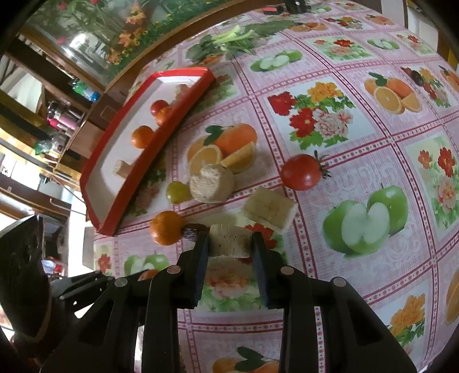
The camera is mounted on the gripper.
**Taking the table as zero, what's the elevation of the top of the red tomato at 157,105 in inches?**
Its top is 1.3 in up.

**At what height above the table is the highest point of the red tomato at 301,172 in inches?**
Its top is 1.0 in up.

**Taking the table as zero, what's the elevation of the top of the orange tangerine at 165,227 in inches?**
It reaches 1.1 in.

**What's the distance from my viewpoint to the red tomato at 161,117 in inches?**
Estimated at 8.8 in.

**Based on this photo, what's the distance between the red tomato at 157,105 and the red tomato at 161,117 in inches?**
It's about 1.3 in.

